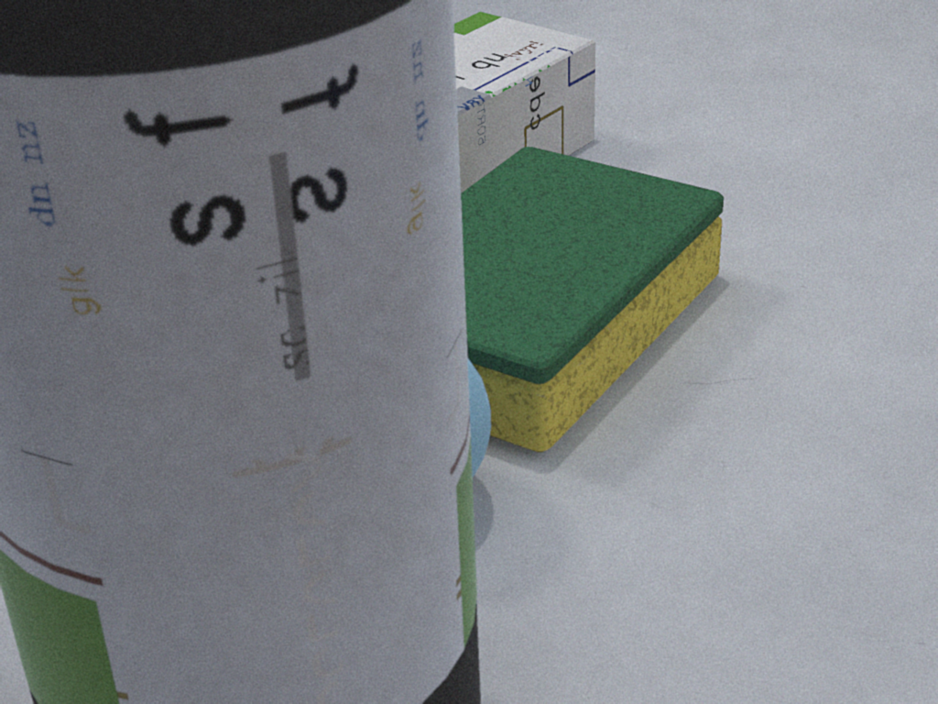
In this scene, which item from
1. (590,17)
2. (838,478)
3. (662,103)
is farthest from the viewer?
(590,17)

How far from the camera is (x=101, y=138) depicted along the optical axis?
0.538ft

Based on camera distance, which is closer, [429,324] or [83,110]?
[83,110]

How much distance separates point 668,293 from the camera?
0.39 meters

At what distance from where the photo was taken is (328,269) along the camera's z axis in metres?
0.18

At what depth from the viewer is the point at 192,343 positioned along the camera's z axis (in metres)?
0.18

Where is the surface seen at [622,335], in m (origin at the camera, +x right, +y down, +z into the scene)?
(0.038, -0.004, 0.366)

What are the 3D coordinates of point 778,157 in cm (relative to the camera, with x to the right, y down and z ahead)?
(9.9, -6.2, 47.7)

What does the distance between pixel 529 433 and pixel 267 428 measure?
0.533 feet

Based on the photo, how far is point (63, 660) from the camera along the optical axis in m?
0.22

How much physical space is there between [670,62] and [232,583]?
1.264ft

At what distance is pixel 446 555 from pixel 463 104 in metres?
0.23

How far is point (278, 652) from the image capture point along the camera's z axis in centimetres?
20.9

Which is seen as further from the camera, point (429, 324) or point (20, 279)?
point (429, 324)

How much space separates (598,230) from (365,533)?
195 millimetres

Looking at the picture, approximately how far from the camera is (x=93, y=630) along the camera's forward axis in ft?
0.68

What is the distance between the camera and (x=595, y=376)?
0.36 m

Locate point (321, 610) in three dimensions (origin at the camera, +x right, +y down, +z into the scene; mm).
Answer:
(-20, 36, 208)

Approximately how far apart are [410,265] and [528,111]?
0.27 m

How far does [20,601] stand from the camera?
0.22 m

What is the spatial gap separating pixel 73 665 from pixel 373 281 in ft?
0.25

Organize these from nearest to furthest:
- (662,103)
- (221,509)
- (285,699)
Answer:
(221,509), (285,699), (662,103)

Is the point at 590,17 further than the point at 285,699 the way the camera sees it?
Yes
